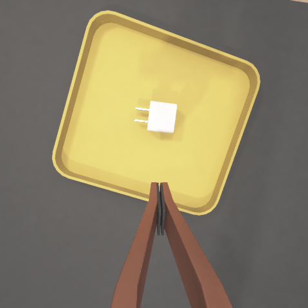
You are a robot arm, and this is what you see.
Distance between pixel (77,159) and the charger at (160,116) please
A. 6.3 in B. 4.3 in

B. 4.3 in

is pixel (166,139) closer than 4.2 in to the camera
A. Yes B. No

B. No

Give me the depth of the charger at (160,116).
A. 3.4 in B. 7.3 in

B. 7.3 in

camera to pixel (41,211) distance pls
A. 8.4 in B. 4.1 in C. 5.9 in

A. 8.4 in

